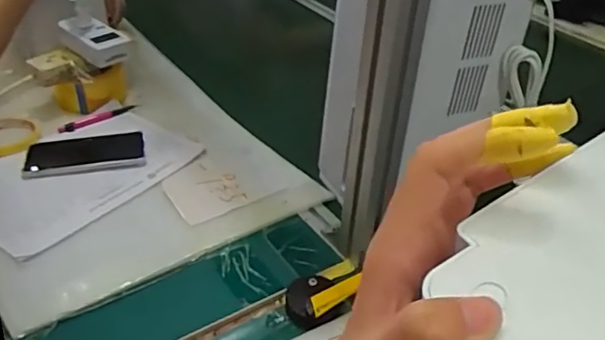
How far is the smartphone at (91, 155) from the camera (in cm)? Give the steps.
Edge pixels: (24, 163), (144, 149)
True span across the line of sight: about 17.2 cm
Span in the image = sqrt((144 - 24)^2 + (163 - 149)^2) = 121 px
Focal length: about 580 px
Distance = focal length * true span / span in the image = 580 * 17.2 / 121 = 82.4 cm
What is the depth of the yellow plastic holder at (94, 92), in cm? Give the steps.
Edge pixels: (57, 104), (126, 81)
True span across the line of sight: about 12.0 cm
Span in the image = sqrt((126 - 57)^2 + (104 - 81)^2) = 73 px
Distance = focal length * true span / span in the image = 580 * 12.0 / 73 = 95.3 cm
